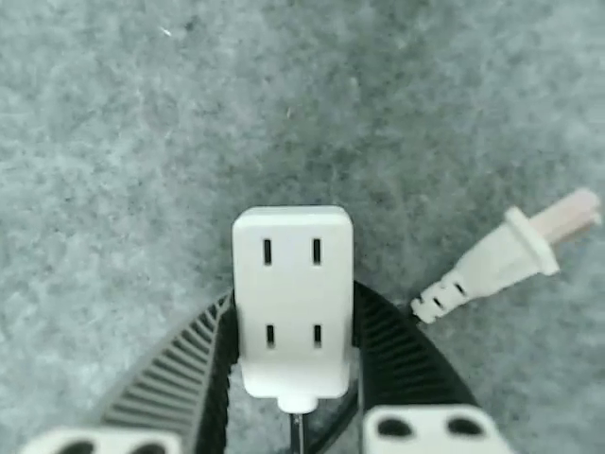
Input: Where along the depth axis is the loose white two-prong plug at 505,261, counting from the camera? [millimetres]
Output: 105
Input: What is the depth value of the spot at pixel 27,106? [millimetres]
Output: 102
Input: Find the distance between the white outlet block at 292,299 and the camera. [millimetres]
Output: 103
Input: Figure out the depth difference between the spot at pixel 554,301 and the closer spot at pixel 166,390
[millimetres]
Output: 35
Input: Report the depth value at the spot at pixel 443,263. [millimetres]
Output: 117
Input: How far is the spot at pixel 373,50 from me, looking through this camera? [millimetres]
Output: 102
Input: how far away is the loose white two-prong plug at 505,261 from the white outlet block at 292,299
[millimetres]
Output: 52
